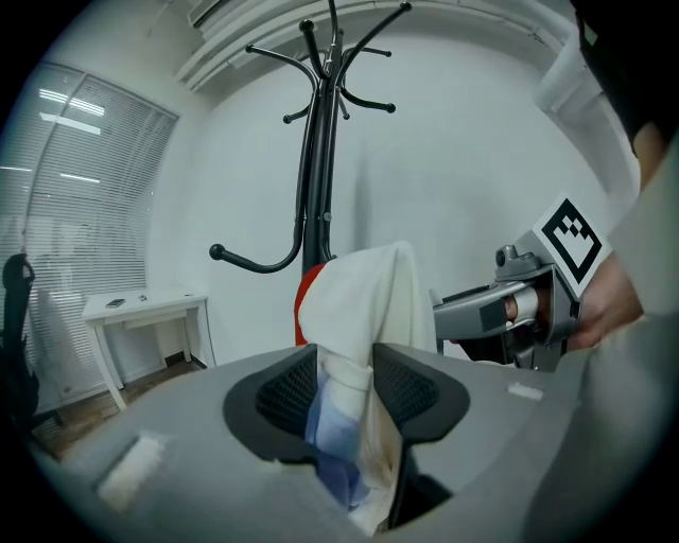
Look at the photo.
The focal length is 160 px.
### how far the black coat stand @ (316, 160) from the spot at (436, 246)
495 mm

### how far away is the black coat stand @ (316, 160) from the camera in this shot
198 mm

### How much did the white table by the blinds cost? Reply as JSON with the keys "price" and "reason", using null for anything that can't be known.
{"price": null, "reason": "The photo can't show what the table cost."}

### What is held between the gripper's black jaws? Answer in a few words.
a piece of fabric, partly white

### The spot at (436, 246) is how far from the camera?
520 mm

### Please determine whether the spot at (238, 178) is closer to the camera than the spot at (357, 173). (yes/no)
No

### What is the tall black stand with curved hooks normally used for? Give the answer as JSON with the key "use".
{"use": "hanging up coats, hats and other clothing"}

